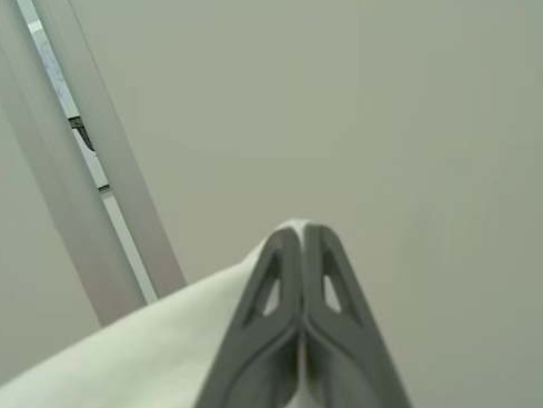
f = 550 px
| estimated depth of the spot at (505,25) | 31.3 cm. |
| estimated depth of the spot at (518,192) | 33.7 cm. |
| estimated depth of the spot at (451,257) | 35.4 cm. |
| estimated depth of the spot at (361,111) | 33.8 cm. |
